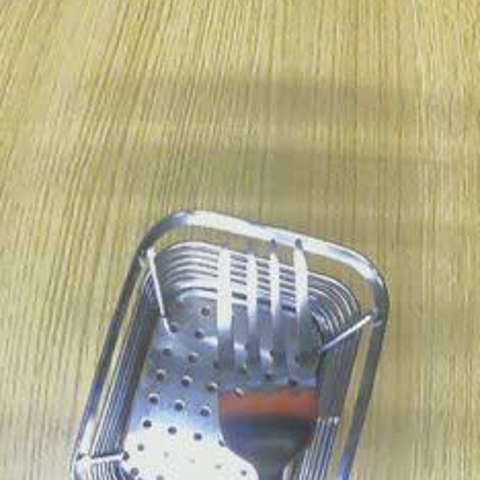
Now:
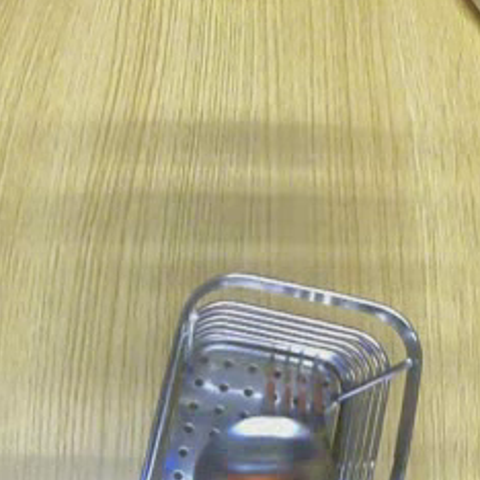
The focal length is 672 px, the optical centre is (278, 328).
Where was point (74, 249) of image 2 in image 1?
[64, 192]
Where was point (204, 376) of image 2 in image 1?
[181, 325]
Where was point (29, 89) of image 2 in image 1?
[33, 35]
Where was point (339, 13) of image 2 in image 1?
out of view
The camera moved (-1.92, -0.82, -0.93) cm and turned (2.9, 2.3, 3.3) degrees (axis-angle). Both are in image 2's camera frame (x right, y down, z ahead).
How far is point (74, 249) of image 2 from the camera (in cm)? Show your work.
Same point in image 1: (64, 192)
Lens distortion: too large to triangulate
Depth by eye ≈ 30.2 cm
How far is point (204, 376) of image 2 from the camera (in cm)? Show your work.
Same point in image 1: (181, 325)
Lens distortion: too large to triangulate
Depth by eye ≈ 28.1 cm
